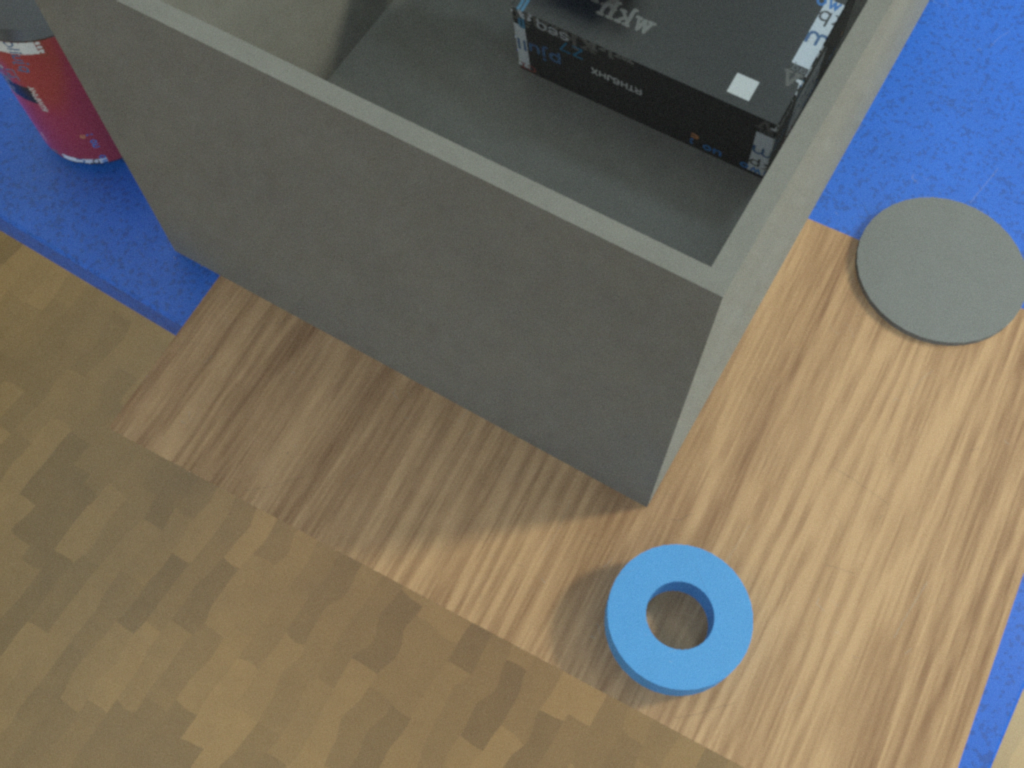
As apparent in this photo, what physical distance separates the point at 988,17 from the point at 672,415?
0.412m

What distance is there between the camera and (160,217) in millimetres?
569

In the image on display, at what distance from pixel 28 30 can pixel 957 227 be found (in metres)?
0.504

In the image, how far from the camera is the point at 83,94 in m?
0.573

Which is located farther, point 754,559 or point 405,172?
point 754,559

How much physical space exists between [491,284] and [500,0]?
32.4cm

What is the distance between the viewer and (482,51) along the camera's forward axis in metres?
0.658

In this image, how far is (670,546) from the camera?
513mm

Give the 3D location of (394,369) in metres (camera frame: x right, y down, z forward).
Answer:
(-0.063, -0.008, 0.572)

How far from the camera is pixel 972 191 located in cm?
61.8

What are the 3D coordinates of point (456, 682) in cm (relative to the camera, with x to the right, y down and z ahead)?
(-7.3, 39.2, 140.6)

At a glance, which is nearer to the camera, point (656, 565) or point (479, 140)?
point (656, 565)

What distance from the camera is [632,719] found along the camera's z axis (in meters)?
1.385

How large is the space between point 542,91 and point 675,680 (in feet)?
1.160

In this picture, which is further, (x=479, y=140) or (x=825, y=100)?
(x=479, y=140)

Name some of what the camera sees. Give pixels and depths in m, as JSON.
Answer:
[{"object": "coaster", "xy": [940, 271], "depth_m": 0.591}]

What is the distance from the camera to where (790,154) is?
36.2 cm

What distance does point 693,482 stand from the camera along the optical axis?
546 mm
